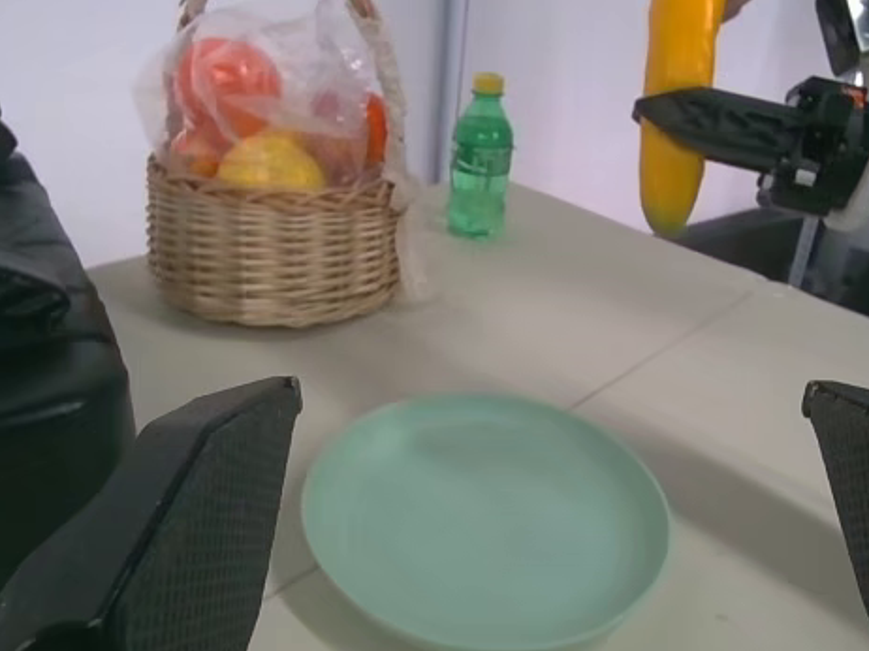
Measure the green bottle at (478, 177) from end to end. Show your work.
Physical size: about 15.7 cm
Endpoints: (471, 238), (492, 74)
Apparent size = sqrt((492 - 471)^2 + (238 - 74)^2) = 165 px
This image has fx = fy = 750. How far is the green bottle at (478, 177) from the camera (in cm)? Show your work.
Depth = focal length * physical size / apparent size = 750 * 15.7 / 165 = 71.4 cm
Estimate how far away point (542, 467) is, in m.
0.440
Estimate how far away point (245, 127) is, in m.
0.496
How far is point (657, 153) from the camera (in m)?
0.357
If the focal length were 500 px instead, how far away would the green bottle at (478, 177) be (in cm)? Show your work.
Depth = focal length * physical size / apparent size = 500 * 15.7 / 165 = 47.6 cm
